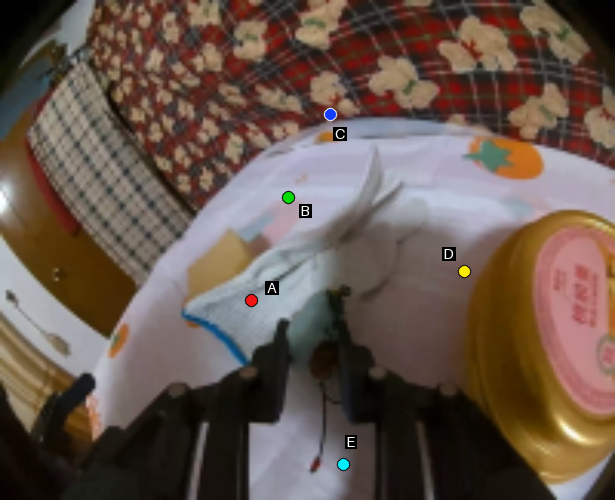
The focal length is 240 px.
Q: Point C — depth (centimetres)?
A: 28.5
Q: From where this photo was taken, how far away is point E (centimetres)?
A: 8.4
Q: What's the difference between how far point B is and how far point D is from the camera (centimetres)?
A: 15.4
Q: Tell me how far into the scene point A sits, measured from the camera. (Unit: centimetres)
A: 13.7
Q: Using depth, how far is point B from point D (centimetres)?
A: 21.3
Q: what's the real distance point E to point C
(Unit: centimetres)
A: 37.0
